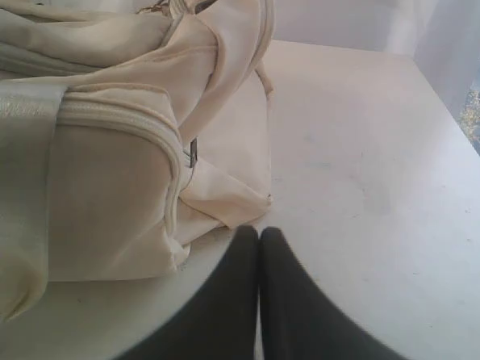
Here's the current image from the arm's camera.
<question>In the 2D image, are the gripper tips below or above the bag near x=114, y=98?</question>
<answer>below</answer>
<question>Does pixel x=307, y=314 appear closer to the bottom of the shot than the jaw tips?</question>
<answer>yes</answer>
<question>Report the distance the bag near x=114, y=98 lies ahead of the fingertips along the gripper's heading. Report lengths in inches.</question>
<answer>2.5 in</answer>
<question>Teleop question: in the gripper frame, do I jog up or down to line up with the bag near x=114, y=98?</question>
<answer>up</answer>
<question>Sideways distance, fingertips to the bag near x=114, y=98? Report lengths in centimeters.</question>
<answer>5.8 cm left</answer>
